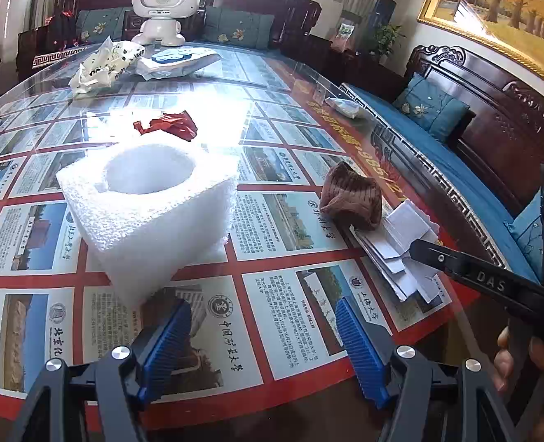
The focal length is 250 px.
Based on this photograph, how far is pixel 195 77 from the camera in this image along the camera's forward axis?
443 millimetres

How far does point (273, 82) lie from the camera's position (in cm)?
55.3

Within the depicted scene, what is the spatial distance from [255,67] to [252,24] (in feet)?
4.319

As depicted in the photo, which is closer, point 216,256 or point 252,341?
point 252,341

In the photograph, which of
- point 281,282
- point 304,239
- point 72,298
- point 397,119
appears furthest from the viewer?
point 397,119

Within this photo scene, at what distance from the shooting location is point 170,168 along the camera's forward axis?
14.7 centimetres

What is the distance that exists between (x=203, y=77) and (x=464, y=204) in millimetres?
847

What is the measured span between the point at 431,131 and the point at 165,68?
56.37 inches

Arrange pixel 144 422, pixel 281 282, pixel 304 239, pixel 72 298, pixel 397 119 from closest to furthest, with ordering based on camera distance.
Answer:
1. pixel 144 422
2. pixel 72 298
3. pixel 281 282
4. pixel 304 239
5. pixel 397 119

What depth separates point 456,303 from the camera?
202 millimetres

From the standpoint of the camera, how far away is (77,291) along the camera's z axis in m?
0.114

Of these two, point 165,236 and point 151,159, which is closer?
point 165,236

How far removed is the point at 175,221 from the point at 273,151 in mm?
200

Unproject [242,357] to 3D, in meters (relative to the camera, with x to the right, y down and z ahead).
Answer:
(-0.016, 0.074, 0.123)

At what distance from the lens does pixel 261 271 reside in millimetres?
168

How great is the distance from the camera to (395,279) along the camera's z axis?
0.183 m

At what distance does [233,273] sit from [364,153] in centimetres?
31.5

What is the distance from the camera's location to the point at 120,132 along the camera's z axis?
23.8 centimetres

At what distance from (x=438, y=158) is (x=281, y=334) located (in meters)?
1.091

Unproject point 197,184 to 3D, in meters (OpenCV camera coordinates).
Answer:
(-0.037, -0.019, 0.123)

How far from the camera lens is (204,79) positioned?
0.442 m

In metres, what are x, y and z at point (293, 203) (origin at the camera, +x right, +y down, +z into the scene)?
(0.019, -0.016, 0.230)

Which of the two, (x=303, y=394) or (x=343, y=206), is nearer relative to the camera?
(x=303, y=394)
